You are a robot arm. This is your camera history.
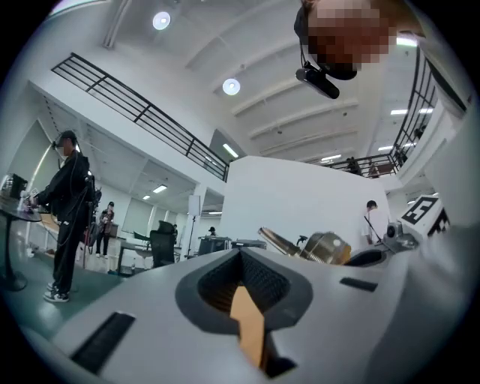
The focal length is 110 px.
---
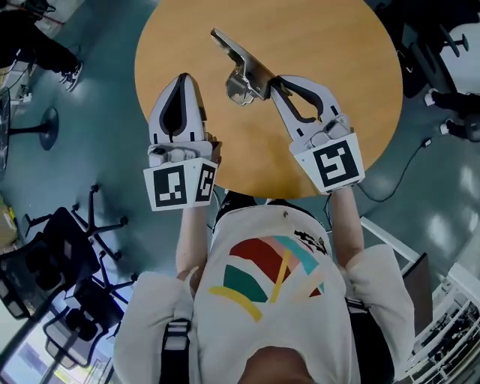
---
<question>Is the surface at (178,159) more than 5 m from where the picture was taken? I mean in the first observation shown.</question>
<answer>No.</answer>
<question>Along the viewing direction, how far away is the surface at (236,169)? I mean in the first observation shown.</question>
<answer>3.89 m.</answer>
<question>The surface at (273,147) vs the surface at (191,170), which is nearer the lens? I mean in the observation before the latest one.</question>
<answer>The surface at (191,170).</answer>
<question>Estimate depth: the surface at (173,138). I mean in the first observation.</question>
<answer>2.68 m.</answer>
